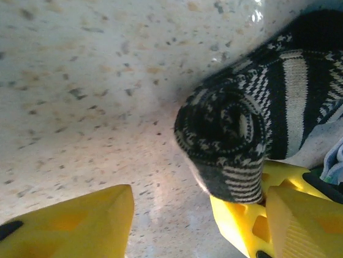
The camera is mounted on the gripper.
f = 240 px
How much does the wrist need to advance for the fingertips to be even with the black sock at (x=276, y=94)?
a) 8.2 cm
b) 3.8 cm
b

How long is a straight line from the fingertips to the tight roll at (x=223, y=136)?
2.6 cm

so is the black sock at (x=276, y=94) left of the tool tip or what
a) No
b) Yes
a

